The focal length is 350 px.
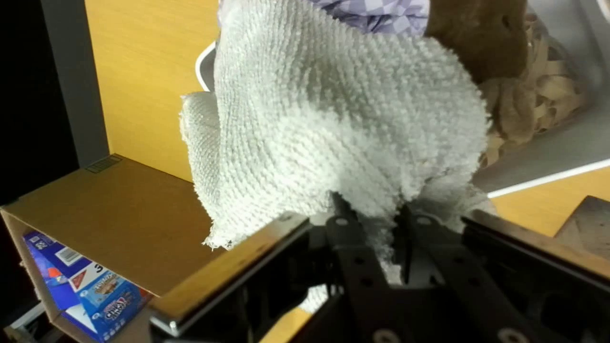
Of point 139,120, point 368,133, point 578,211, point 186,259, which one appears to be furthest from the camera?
point 139,120

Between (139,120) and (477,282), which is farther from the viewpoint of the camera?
(139,120)

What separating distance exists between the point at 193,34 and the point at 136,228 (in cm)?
37.1

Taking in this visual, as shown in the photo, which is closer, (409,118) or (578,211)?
(409,118)

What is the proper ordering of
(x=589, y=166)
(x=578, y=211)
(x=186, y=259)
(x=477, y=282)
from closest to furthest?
(x=477, y=282)
(x=589, y=166)
(x=578, y=211)
(x=186, y=259)

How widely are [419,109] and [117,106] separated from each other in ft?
2.56

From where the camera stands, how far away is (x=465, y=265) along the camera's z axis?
0.313ft

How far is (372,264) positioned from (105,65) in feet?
2.62

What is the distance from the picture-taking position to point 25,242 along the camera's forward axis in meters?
0.64

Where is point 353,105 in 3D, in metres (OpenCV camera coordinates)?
(0.020, -0.027, 0.144)

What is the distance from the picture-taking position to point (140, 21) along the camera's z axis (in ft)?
2.08

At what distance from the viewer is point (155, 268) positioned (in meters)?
0.59

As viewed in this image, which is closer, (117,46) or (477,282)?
(477,282)

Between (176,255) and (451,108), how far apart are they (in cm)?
58.3

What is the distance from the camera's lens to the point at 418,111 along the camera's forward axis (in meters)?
0.14

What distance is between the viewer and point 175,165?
77.7cm

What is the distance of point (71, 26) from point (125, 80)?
4.917 ft

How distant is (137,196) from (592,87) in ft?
2.48

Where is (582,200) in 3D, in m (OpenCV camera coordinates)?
(0.359, 0.036, 0.453)

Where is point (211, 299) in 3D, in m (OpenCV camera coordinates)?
(-0.024, 0.032, 0.089)

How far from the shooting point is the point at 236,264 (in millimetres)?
103

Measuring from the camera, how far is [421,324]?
0.08 metres

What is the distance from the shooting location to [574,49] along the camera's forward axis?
1.211 feet
